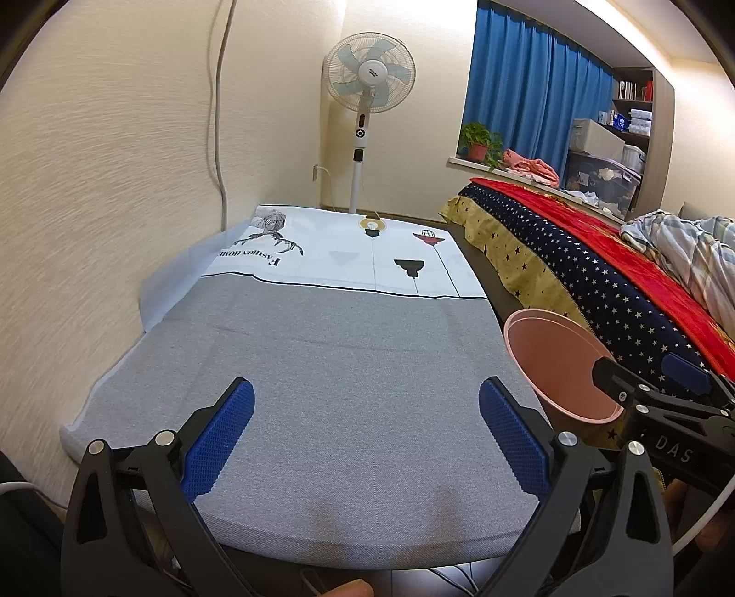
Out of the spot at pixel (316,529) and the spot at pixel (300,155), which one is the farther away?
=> spot at pixel (300,155)
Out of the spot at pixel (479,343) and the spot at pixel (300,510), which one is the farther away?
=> spot at pixel (479,343)
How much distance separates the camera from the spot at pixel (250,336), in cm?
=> 30.5
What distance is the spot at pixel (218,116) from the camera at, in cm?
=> 33.6
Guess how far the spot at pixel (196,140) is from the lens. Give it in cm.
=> 31.4
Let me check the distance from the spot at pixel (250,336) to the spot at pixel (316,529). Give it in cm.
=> 22.1
